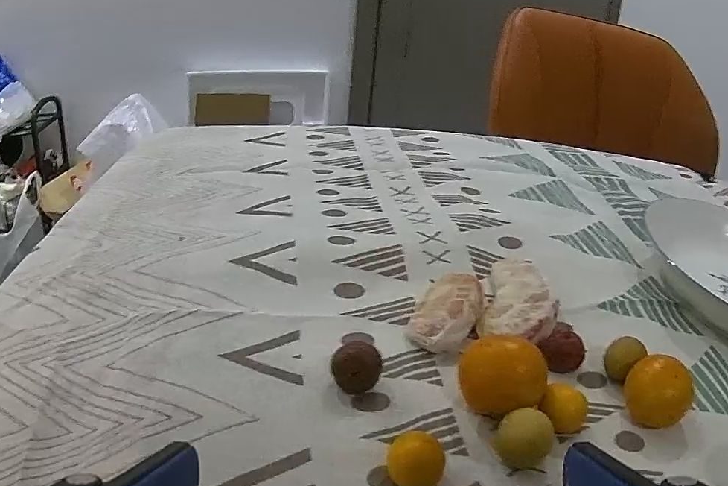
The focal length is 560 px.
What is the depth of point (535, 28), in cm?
78.4
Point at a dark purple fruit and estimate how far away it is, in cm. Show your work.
Location: (356, 366)
Opposite edges: (356, 341), (356, 394)
Span in the image = 394 - 341 = 53 px
Physical span: about 2.6 cm
Distance = focal length * physical span / span in the image = 560 * 2.6 / 53 = 27.5 cm
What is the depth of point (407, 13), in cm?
156.7
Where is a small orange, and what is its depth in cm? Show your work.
Location: (416, 461)
Opposite edges: (384, 459), (445, 466)
Span in the image = sqrt((445 - 384)^2 + (466 - 459)^2) = 61 px
Physical span: about 2.5 cm
Distance = focal length * physical span / span in the image = 560 * 2.5 / 61 = 23.0 cm
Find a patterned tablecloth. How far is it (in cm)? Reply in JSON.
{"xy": [152, 295], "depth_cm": 31.3}
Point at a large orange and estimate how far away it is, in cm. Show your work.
Location: (502, 375)
Opposite edges: (458, 377), (547, 377)
Span in the image = 547 - 458 = 89 px
Physical span: about 4.2 cm
Distance = focal length * physical span / span in the image = 560 * 4.2 / 89 = 26.4 cm
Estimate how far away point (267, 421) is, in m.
0.248
